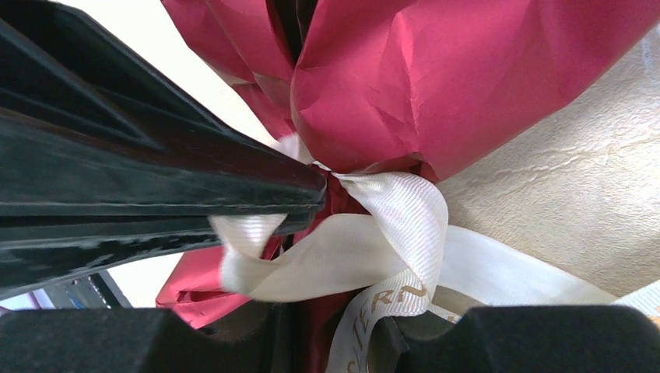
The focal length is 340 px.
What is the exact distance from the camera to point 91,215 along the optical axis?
54 mm

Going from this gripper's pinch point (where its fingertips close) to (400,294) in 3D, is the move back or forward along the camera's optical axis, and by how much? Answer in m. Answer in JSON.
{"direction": "back", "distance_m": 0.053}

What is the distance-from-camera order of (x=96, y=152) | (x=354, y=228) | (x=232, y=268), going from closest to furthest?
(x=96, y=152) < (x=232, y=268) < (x=354, y=228)

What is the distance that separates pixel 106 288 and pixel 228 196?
0.357 meters

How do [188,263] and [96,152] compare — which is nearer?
[96,152]

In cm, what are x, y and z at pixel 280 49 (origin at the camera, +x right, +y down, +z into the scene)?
(-1.5, -3.8, 9.0)

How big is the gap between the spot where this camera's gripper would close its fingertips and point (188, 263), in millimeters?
58

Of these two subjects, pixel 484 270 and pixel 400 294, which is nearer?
pixel 400 294

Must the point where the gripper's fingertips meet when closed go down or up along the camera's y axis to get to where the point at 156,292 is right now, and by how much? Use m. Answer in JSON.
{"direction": "down", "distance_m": 0.048}

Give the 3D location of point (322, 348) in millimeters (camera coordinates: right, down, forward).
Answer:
(-4, 50, 107)

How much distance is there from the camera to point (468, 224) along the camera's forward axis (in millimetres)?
124

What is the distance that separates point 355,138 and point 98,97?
0.057 metres

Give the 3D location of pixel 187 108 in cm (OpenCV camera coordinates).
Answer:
(-3.6, -2.0, 8.2)

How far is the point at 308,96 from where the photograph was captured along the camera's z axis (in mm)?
92

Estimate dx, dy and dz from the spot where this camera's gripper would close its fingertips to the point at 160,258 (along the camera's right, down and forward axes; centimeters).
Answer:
(-13.3, 1.6, 11.3)

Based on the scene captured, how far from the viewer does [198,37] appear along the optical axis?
0.099 meters

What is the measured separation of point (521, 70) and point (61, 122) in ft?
0.304

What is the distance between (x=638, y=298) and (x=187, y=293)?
0.479 ft

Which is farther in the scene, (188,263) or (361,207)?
(188,263)

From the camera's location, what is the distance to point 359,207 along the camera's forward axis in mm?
109

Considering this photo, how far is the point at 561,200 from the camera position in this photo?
0.107 metres

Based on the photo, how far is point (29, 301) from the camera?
18.19 inches

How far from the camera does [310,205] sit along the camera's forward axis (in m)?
0.083

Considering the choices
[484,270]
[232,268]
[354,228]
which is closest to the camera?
[232,268]

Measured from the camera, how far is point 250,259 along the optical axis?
0.245 feet

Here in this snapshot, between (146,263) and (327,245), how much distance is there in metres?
0.242

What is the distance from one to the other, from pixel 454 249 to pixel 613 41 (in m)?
0.081
